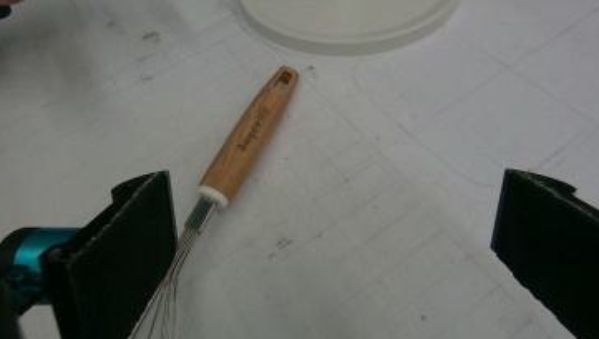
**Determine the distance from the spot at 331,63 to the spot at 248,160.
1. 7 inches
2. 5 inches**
2

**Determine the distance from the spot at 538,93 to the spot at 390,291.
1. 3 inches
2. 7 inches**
2

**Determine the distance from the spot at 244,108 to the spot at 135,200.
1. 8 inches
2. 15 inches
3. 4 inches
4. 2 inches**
1

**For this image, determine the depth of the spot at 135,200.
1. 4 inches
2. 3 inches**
2

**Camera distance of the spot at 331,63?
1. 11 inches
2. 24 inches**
1

